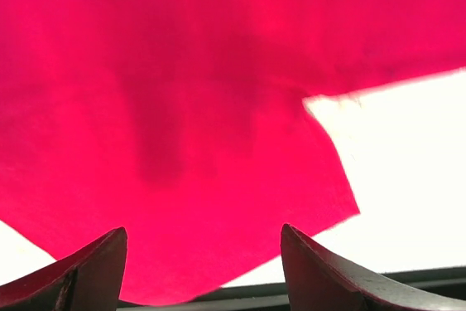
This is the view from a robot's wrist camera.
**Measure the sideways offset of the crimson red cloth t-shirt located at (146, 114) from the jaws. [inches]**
Best guess: 1.1 inches to the left.

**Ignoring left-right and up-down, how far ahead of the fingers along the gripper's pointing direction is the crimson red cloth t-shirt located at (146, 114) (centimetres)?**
It's 5.9 centimetres.

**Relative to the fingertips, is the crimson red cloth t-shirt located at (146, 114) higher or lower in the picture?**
The crimson red cloth t-shirt located at (146, 114) is higher in the picture.

